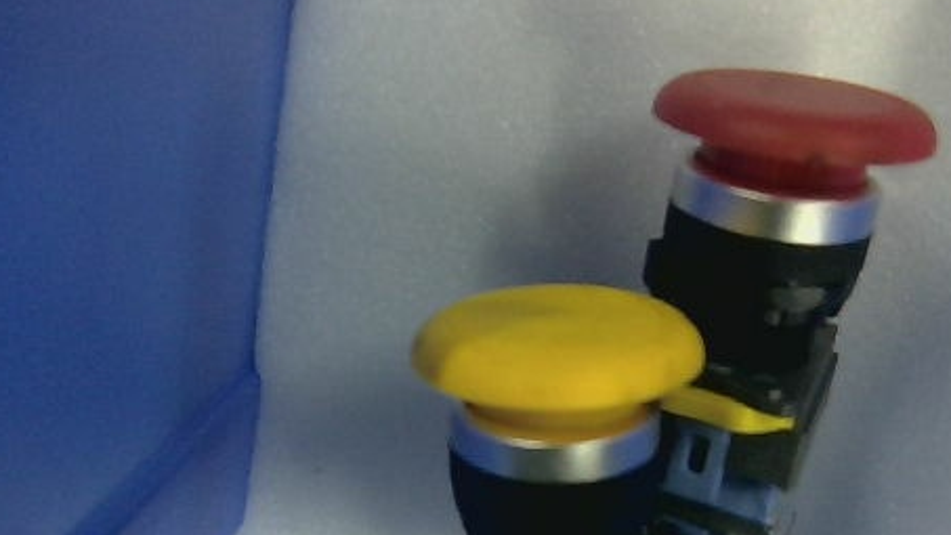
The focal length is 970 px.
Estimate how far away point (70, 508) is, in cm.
12.5
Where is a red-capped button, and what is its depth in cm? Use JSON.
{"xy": [784, 133], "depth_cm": 13.2}
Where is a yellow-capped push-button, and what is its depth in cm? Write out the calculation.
Location: (559, 359)
Edges: (412, 354), (702, 363)
Span in pixels = √((702 − 412)² + (363 − 354)²) = 290 px
Real span ≈ 4.0 cm
Distance = focal length × real span ÷ span in pixels = 970 × 4.0 ÷ 290 = 13.4 cm
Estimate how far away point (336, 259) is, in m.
0.18
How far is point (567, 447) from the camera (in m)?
0.12
